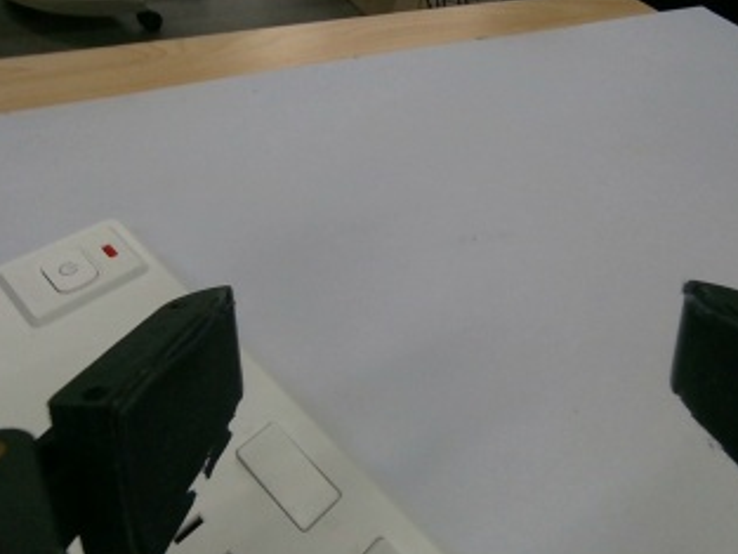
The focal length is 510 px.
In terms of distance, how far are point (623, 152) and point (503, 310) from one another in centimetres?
16.1

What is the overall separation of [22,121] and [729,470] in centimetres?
35.2

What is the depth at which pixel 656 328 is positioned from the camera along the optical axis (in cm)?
21.8

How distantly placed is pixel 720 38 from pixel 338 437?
503mm

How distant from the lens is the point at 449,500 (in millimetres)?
165

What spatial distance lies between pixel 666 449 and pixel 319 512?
0.433 ft

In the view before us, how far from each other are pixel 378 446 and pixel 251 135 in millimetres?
182

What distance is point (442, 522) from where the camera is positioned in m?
0.160

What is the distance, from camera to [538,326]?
21.4 cm

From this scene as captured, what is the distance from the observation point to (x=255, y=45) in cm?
37.9

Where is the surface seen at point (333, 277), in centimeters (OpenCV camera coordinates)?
(-1.5, 0.0, 22.1)

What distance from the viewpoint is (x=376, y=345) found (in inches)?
7.90

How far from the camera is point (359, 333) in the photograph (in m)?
0.204

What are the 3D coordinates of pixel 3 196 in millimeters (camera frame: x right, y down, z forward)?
(-159, -35, 233)

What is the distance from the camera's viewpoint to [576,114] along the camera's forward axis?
329mm

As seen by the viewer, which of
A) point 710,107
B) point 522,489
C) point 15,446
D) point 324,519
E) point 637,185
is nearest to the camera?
point 15,446

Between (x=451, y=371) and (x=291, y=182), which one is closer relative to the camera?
(x=451, y=371)

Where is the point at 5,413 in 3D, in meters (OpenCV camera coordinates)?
(-0.099, 0.038, 0.146)

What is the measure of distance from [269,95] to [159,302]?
0.175 metres

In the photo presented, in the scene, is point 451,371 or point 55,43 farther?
point 55,43

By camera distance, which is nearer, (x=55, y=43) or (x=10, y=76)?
(x=10, y=76)

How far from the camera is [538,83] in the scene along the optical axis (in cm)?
35.1

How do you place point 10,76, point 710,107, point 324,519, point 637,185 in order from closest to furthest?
point 324,519
point 637,185
point 10,76
point 710,107
